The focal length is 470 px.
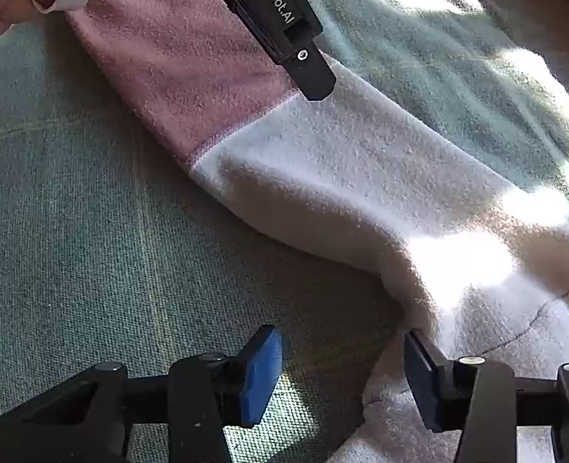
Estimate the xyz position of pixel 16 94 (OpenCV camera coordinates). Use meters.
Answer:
(-0.170, -0.083, 0.254)

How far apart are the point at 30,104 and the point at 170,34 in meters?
0.100

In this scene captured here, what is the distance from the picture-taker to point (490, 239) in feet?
0.717

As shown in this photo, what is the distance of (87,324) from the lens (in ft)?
0.622

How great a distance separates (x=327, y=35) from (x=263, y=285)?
0.613 feet

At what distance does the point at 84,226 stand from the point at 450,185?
0.610 ft

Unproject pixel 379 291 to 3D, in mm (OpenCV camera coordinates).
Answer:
(41, 26, 204)

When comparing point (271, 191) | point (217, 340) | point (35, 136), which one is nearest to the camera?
point (217, 340)

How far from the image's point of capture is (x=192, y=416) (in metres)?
0.076

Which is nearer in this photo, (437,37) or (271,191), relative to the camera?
(271,191)

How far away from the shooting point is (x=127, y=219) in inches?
8.54

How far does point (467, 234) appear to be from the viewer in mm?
219

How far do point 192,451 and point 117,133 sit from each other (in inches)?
8.28

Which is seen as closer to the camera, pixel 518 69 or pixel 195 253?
pixel 195 253

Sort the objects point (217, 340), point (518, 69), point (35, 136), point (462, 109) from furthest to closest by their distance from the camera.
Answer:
1. point (518, 69)
2. point (462, 109)
3. point (35, 136)
4. point (217, 340)

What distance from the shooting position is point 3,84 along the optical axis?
10.16 inches

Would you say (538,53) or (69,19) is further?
(538,53)

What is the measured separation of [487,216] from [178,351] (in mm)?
162

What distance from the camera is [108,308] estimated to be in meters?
0.194

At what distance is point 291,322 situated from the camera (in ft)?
0.641

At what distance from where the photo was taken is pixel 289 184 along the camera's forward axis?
0.212 m

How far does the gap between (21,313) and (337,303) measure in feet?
0.468

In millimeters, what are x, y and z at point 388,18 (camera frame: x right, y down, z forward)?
(73, -157, 320)
